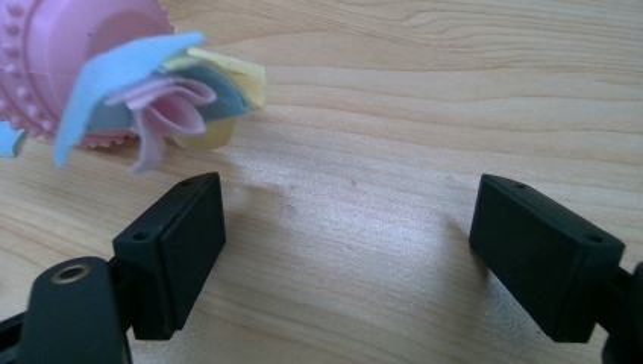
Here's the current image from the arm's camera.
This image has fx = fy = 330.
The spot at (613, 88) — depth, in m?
0.130
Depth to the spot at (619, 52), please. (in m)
0.140
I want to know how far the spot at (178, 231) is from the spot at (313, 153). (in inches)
2.3
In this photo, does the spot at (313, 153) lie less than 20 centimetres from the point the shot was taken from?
Yes
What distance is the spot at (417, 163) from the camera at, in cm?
11.3
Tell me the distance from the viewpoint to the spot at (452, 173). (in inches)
4.4
